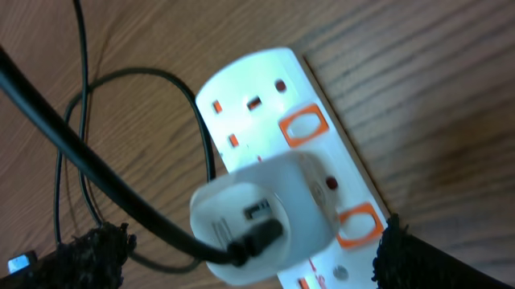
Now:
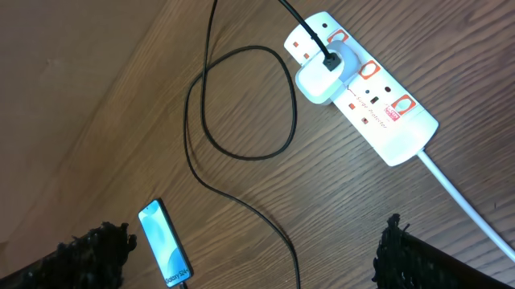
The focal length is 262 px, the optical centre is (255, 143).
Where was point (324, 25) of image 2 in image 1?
[280, 85]
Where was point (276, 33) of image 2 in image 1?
[198, 57]
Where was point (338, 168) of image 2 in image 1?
out of view
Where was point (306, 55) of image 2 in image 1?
[233, 139]
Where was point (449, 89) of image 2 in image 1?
out of view
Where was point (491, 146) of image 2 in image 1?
out of view
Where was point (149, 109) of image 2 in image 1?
[22, 119]
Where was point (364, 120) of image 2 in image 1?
out of view
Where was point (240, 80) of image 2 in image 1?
[136, 125]
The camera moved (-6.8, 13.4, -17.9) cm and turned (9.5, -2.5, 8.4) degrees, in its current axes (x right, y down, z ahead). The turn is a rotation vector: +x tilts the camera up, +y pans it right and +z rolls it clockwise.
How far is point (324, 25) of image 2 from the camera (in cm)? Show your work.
Match in image 1: (280, 85)
Lens distortion: small
With the camera's turn undone = (280, 85) rotated by (-9.5, 2.5, -8.4) degrees = (285, 125)
Parallax in y = 125 - 25 = 100 px
Pixels from centre = 125 - 143 = -18 px
Depth = (focal length * move down - pixels from centre * move ahead) / parallax = (262 * 13.4 - (-18) * (-17.9)) / 100 = (3510.8 - 322.2) / 100 = 3188.6 / 100 = 31.9 cm
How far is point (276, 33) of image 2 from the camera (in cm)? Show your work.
Match in image 1: (198, 57)
Lens distortion: small
With the camera's turn undone = (198, 57) rotated by (-9.5, 2.5, -8.4) degrees = (203, 111)
Parallax in y = 111 - 33 = 78 px
Pixels from centre = 111 - 143 = -32 px
Depth = (focal length * move down - pixels from centre * move ahead) / parallax = (262 * 13.4 - (-32) * (-17.9)) / 78 = (3510.8 - 572.8) / 78 = 2938 / 78 = 37.7 cm
